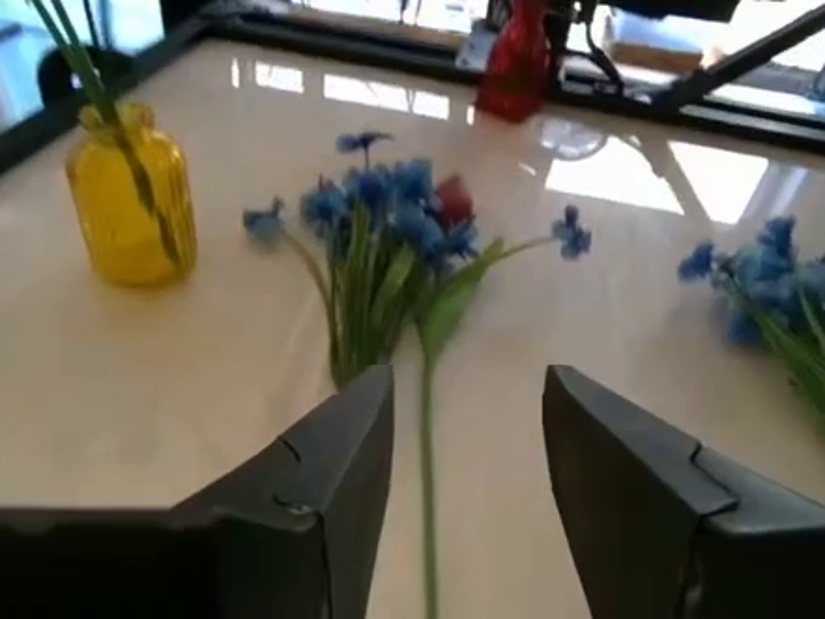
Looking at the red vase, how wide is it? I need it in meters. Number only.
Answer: 0.056
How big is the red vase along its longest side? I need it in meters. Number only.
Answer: 0.113
